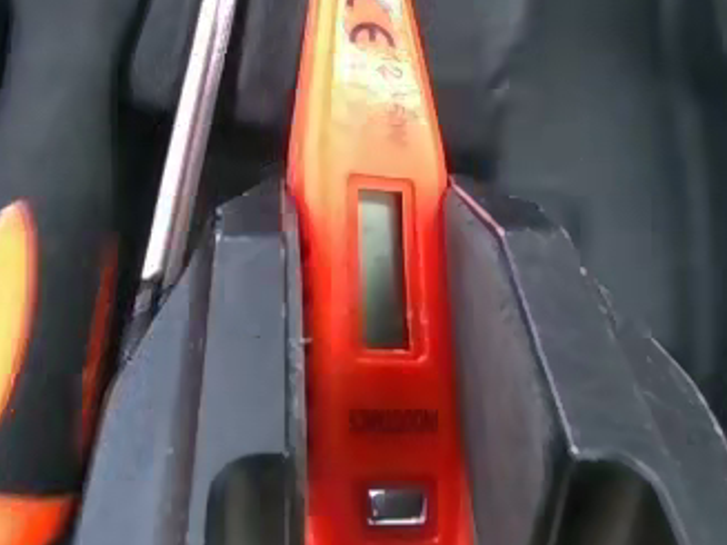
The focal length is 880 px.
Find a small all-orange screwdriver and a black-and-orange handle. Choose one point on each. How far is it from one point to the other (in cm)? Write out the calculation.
Small all-orange screwdriver: at (367, 176), depth ≈ 9.1 cm
Black-and-orange handle: at (12, 332), depth ≈ 10.7 cm
Offset across the image ≈ 4.6 cm
Depth offset = 10.7 − 9.1 = 1.6 cm
Distance = √(offset across the image² + depth offset²) = √(4.6² + 1.6²) = 4.9 cm
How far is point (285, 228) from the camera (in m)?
0.081
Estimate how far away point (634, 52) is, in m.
0.144
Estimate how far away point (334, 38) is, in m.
0.099
